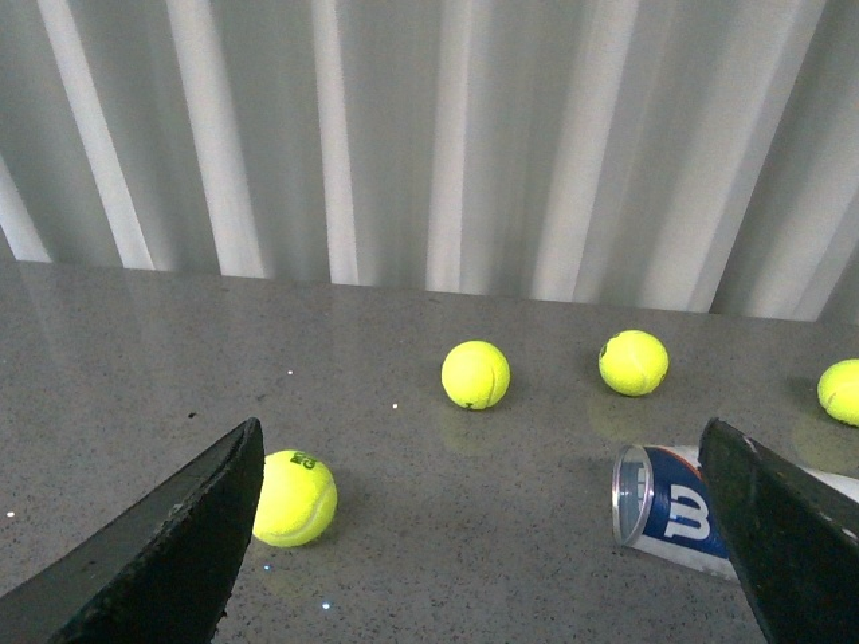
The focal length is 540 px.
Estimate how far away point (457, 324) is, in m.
0.67
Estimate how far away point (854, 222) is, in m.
0.64
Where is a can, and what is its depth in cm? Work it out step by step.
Location: (661, 499)
Endpoints: (674, 447), (674, 561)
Apparent size = 561 − 447 = 114 px
Actual size ≈ 8.2 cm
Distance from the camera = focal length × actual size / apparent size = 540 × 8.2 / 114 = 38.8 cm
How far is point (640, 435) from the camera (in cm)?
51.4
